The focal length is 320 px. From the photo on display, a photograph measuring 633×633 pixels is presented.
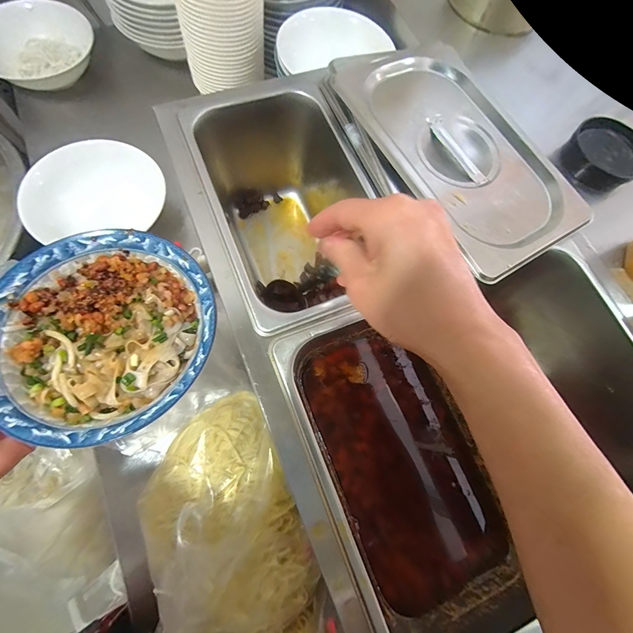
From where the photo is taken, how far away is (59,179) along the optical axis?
504mm

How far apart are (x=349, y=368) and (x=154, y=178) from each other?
1.654 feet

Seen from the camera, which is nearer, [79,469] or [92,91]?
[79,469]

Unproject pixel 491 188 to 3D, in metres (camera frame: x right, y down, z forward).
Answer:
(0.173, -0.127, 0.316)

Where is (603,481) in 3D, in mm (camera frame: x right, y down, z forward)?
(111, 64, 124)

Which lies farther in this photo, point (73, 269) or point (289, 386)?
point (73, 269)

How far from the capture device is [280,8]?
18.76 inches

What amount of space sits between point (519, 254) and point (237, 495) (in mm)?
391

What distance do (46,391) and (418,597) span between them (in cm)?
33.7

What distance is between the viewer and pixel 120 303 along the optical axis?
10.69 inches

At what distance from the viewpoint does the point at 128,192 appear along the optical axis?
0.557 m

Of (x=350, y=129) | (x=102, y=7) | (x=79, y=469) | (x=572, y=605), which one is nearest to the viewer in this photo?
(x=572, y=605)

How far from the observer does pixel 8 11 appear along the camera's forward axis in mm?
572

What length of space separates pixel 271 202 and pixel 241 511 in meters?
0.399

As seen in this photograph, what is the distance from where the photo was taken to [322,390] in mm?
307

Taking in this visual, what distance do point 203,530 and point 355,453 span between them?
0.640ft

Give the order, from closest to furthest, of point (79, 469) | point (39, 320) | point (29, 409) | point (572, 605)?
point (572, 605)
point (29, 409)
point (39, 320)
point (79, 469)

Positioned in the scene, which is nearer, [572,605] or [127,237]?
[572,605]

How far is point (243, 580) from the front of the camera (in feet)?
1.071

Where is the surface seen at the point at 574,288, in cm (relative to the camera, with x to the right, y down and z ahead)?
(29.2, -3.2, 36.1)

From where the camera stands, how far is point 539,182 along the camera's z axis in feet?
1.045

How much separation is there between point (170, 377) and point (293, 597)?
0.897 ft

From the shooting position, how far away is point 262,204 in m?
0.465
